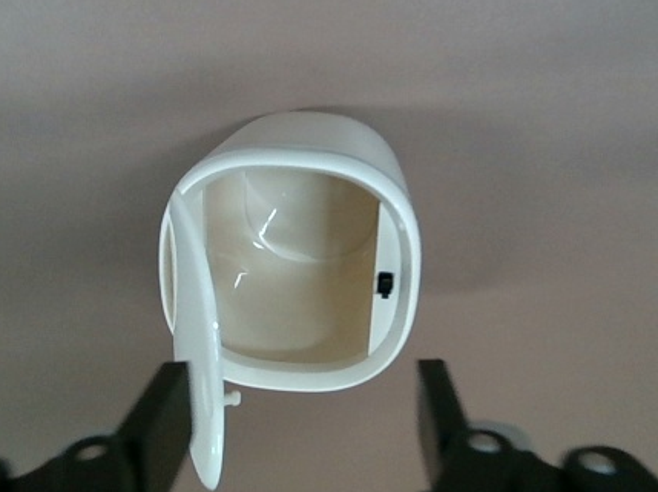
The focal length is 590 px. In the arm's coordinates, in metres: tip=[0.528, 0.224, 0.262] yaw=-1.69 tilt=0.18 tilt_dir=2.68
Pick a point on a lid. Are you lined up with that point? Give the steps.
Lid: pixel (183, 268)
Going straight down, the gripper lands at: (355, 133)
Error right in the picture ≈ -0.073 m
Error up in the picture ≈ -0.028 m
Picture right, in the arm's axes = (cos(yaw), sin(yaw)) = (cos(-1.69), sin(-1.69)) = (-0.119, -0.993)
Picture up, in the arm's axes = (-sin(yaw), cos(yaw)) = (0.993, -0.119)
Move = error right × picture right + error up × picture up = -0.073 × (-0.119, -0.993) + (-0.028) × (0.993, -0.119) = (-0.019, 0.076) m
Goal = tip + move = (0.528, 0.224) + (-0.019, 0.076) = (0.509, 0.300) m
Distance to move = √((-0.019)² + 0.076²) = 0.078 m
Lined up (within 0.02 m)? 0.078 ≥ 0.02, so no
